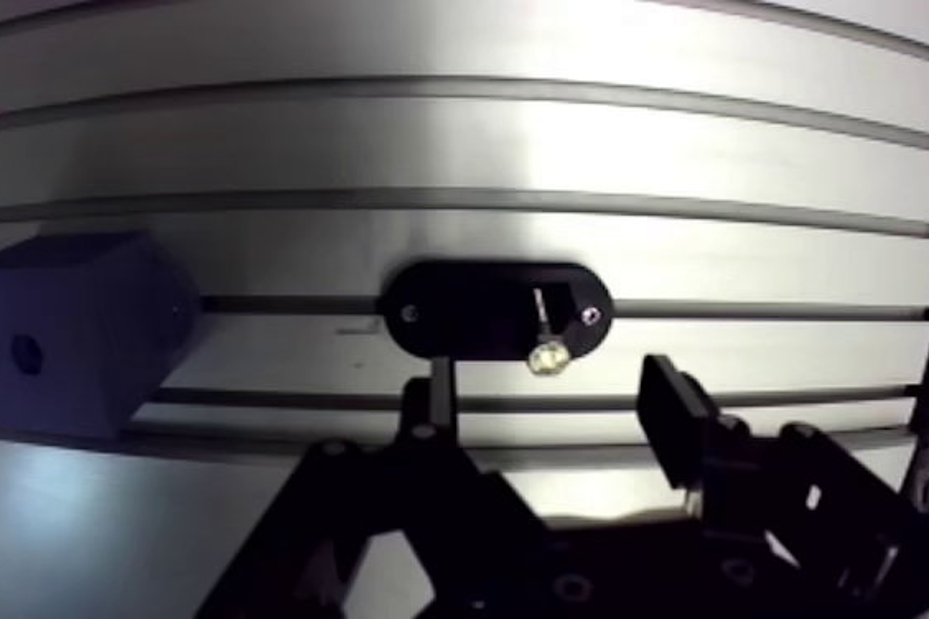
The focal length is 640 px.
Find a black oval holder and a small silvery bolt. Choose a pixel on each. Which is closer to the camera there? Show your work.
Black oval holder: at (470, 310), depth ≈ 27.7 cm
Small silvery bolt: at (547, 359), depth ≈ 24.6 cm
Comparison: 24.6 < 27.7
Closer: small silvery bolt
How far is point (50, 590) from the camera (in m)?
0.35
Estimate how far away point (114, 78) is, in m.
0.26
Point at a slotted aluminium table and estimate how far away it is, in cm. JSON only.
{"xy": [402, 147], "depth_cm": 26.8}
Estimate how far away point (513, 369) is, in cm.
30.0
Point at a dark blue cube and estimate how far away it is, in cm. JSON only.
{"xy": [65, 330], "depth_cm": 22.1}
